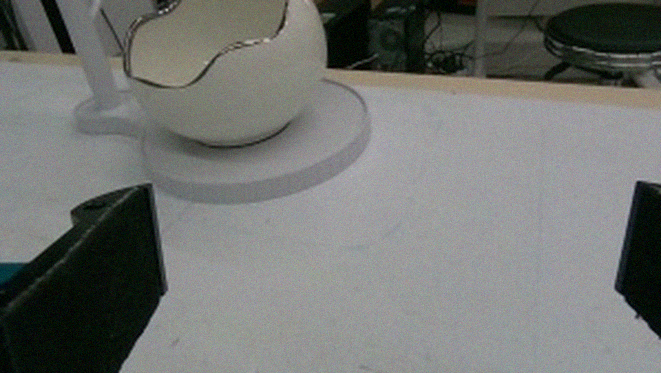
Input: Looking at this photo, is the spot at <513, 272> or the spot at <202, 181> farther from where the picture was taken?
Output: spot at <202, 181>
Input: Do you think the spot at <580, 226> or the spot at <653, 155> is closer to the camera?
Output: spot at <580, 226>
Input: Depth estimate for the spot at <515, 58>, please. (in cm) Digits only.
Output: 208.9
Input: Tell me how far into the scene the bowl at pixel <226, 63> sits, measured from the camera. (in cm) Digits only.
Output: 26.5
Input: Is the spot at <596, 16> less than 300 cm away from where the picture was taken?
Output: yes
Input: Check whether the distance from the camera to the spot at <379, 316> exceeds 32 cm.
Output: no
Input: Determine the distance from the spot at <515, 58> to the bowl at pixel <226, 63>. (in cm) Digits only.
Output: 208.1
